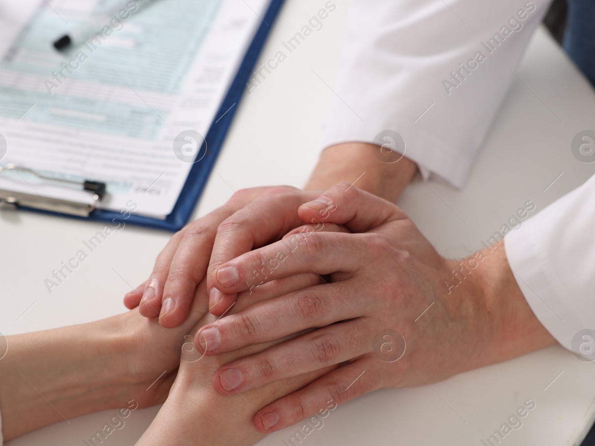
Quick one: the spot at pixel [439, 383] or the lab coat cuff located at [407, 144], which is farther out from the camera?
The lab coat cuff located at [407, 144].

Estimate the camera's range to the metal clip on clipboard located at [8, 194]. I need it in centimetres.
54.6 cm.

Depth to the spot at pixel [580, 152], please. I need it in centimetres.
56.3 cm.

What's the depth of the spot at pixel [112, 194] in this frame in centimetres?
55.0 cm.

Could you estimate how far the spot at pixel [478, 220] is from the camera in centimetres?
53.3 cm.

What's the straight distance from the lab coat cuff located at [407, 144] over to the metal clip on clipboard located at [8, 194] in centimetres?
28.1 cm.

